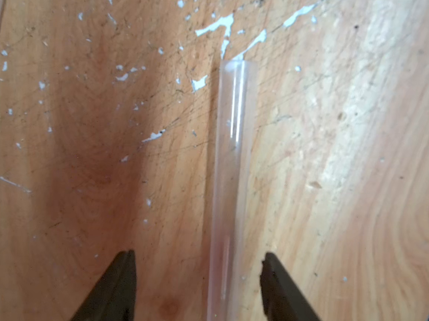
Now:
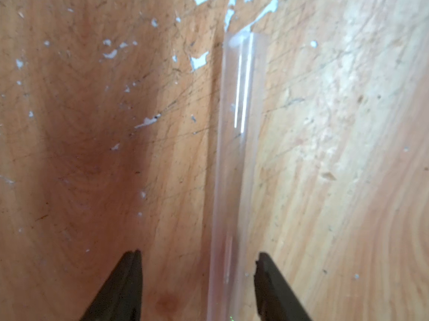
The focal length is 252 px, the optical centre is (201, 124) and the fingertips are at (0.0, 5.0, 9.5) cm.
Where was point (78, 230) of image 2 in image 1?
[88, 236]
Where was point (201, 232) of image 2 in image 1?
[201, 237]
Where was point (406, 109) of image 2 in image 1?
[380, 124]
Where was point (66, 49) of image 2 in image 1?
[83, 72]
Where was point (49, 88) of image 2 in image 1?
[67, 106]
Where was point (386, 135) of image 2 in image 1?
[365, 147]
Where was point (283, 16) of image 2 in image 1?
[271, 45]
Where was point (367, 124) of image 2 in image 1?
[347, 138]
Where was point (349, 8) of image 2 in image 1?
[327, 39]
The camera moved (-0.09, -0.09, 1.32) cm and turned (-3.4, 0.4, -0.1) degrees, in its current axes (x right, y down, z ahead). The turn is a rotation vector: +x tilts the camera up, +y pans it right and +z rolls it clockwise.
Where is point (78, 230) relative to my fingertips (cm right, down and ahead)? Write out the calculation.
Same point in image 1: (88, 236)
Lens distortion: small, but non-square pixels can throw off triangulation
Depth by eye ≈ 12.1 cm
Right of the camera ≈ -5.9 cm
Down from the camera ≈ 4.8 cm
From the fingertips = (right, down, depth) − fingertips = (-5.9, 4.8, 12.1) − (0.0, 5.0, 9.5) = (-5.9, -0.2, 2.6) cm
Between the fingers? no
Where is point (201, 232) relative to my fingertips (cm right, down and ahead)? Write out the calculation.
Same point in image 1: (201, 237)
Lens distortion: small
With the camera's turn undone = (201, 237) rotated by (3.4, -0.4, 0.1) degrees = (199, 219)
Disparity in y = 219 − 232 = -13 px
Pixels from centre = 219 − 124 = 95 px
Depth = (focal length × move down − pixels from centre × move ahead) ÷ disparity = (252 × (-0.09) − 95 × 1.32) ÷ (-13) = (-22.68 − 125.4) ÷ (-13) = -148.08 ÷ (-13) = 11.4 cm
Right of the camera ≈ 0.0 cm
Down from the camera ≈ 4.6 cm
From the fingertips = (right, down, depth) − fingertips = (0.0, 4.6, 11.4) − (0.0, 5.0, 9.5) = (0.0, -0.4, 1.9) cm
Between the fingers? no
